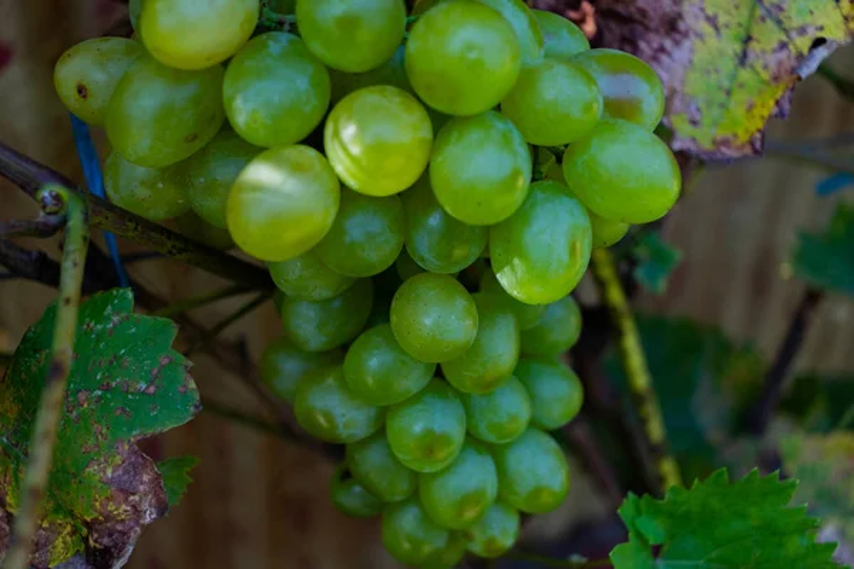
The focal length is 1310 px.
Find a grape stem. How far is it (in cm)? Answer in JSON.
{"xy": [636, 366], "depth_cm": 35.2}
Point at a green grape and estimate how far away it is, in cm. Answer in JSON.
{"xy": [543, 245], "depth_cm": 23.8}
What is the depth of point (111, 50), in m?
0.248
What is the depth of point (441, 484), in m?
0.266
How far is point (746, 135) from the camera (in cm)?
28.0
